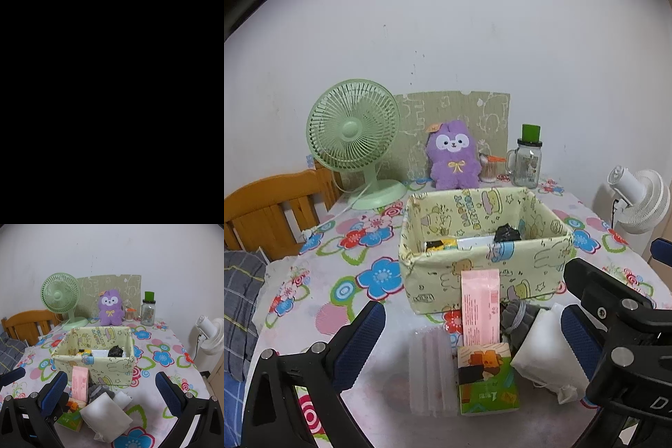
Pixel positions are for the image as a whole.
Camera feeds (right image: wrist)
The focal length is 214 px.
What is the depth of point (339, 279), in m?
0.293
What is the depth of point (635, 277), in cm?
29.4
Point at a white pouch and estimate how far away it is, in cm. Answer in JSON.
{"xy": [549, 357], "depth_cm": 16.6}
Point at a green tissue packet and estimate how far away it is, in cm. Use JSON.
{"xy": [488, 380], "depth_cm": 16.1}
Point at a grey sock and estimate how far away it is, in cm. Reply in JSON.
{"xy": [518, 320], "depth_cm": 20.8}
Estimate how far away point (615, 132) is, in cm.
65.0
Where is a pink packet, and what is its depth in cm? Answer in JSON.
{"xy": [480, 308], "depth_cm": 20.9}
